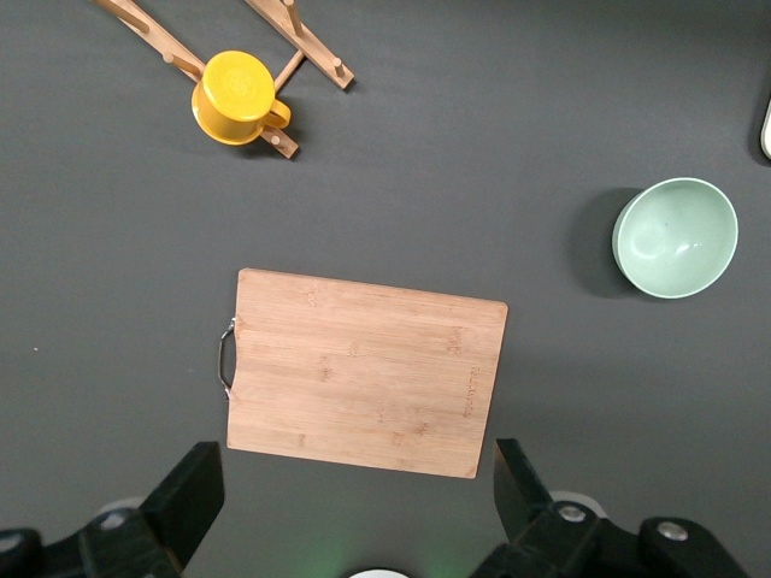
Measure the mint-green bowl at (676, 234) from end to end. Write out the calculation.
Real span ≈ 13.1 cm
Edge pixels: (650, 187), (702, 289)
Span in pixels = sqrt((702 - 650)^2 + (289 - 187)^2) = 114 px
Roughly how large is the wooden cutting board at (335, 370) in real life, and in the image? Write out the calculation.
Real span ≈ 32.4 cm
Edge pixels: (236, 358), (492, 391)
Span in pixels = sqrt((492 - 236)^2 + (391 - 358)^2) = 258 px
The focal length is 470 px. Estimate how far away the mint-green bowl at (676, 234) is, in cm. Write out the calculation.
Distance from the camera = focal length * real span / span in pixels = 470 * 13.1 / 114 = 54.0 cm
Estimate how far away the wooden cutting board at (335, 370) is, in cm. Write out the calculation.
Distance from the camera = focal length * real span / span in pixels = 470 * 32.4 / 258 = 59.0 cm
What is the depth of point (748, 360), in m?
0.595
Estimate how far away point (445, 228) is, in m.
0.564
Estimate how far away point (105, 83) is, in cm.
53.3
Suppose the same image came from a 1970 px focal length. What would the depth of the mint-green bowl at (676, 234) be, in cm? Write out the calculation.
Distance from the camera = focal length * real span / span in pixels = 1970 * 13.1 / 114 = 226.4 cm
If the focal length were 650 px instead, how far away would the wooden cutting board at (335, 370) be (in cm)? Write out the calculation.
Distance from the camera = focal length * real span / span in pixels = 650 * 32.4 / 258 = 81.6 cm
